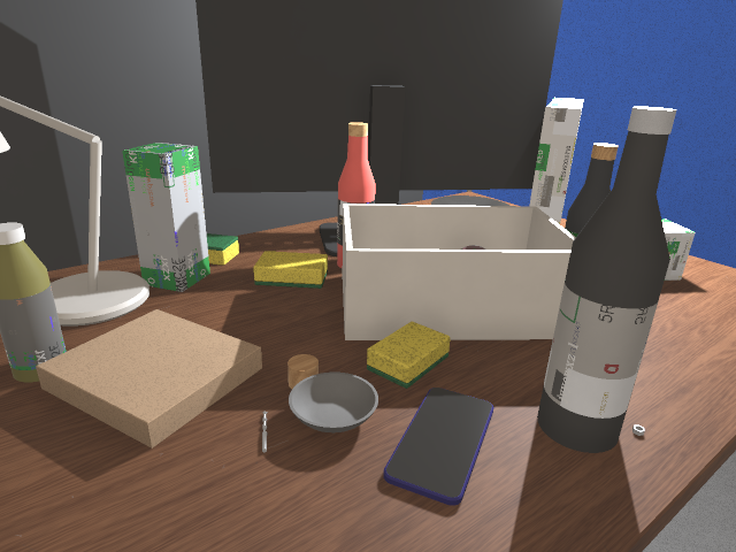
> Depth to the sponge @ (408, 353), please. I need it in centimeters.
57.1 cm.
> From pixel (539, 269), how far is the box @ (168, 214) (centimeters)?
49.7 cm.
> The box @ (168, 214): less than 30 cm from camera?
No.
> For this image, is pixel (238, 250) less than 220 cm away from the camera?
Yes.
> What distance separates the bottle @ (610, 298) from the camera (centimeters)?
41.8 cm.
